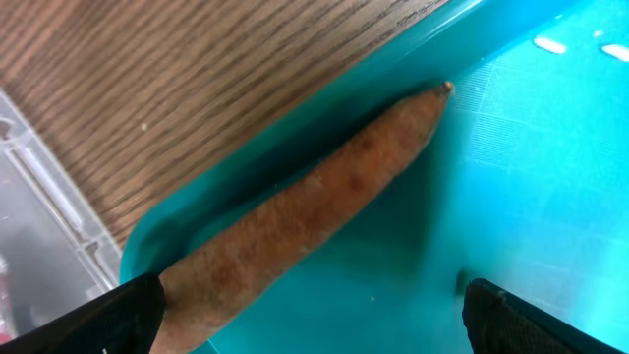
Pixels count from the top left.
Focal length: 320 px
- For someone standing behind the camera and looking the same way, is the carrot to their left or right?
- Left.
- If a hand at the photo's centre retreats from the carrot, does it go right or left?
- Right.
